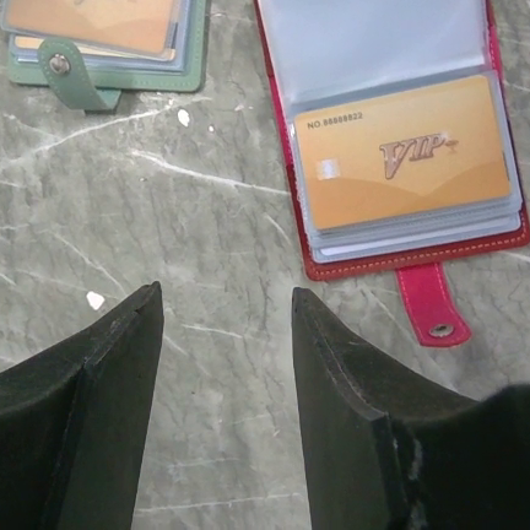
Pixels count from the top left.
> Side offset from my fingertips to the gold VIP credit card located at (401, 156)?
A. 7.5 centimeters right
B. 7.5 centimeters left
A
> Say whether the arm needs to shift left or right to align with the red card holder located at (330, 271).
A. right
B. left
A
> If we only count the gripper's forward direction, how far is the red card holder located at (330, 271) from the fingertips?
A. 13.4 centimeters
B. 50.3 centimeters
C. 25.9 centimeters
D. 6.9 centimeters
D
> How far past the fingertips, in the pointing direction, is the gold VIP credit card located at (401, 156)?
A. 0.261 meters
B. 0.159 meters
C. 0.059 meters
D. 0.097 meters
D
